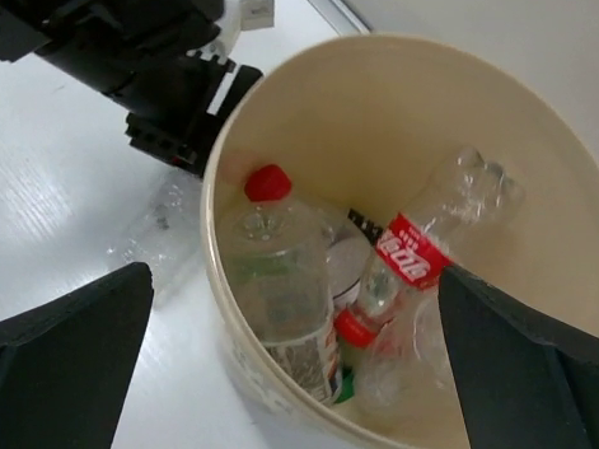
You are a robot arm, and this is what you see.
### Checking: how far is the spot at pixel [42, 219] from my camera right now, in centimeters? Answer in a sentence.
From the viewpoint of this photo, the spot at pixel [42, 219] is 45.5 centimeters away.

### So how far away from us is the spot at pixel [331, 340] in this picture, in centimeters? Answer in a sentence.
From the lens, the spot at pixel [331, 340] is about 33.4 centimeters away.

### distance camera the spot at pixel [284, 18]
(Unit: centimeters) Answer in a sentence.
From the lens, the spot at pixel [284, 18] is about 59.9 centimeters away.

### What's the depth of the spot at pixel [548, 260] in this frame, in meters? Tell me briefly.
The spot at pixel [548, 260] sits 0.322 meters from the camera.

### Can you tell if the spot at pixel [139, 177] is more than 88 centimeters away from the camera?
No

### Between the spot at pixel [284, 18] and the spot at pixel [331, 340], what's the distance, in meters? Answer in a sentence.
The segment joining the spot at pixel [284, 18] and the spot at pixel [331, 340] has a length of 0.423 meters.

